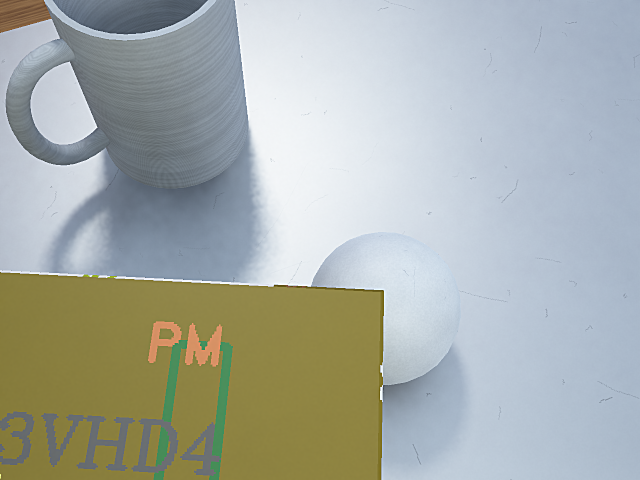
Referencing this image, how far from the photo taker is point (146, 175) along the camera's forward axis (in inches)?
15.48

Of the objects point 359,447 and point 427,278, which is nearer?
point 359,447

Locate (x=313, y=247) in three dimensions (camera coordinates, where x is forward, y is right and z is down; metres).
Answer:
(0.388, -0.003, 0.004)

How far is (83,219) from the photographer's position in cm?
39.3

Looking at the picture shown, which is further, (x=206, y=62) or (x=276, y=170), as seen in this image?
(x=276, y=170)

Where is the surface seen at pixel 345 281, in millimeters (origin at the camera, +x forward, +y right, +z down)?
(313, 10, 17)

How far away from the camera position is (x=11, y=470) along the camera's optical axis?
0.465 feet

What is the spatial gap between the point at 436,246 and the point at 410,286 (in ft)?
0.282

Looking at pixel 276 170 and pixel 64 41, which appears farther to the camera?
pixel 276 170

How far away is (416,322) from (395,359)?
18mm

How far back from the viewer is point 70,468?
14.2 cm

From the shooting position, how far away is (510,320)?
372 millimetres

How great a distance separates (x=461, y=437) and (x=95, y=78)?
225 millimetres

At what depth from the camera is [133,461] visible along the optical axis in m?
0.143

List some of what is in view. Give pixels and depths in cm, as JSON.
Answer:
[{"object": "mug", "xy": [144, 87], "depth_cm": 32.6}]

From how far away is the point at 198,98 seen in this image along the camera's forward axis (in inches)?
13.59

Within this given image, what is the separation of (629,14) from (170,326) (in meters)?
0.403

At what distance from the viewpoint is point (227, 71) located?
0.351 metres
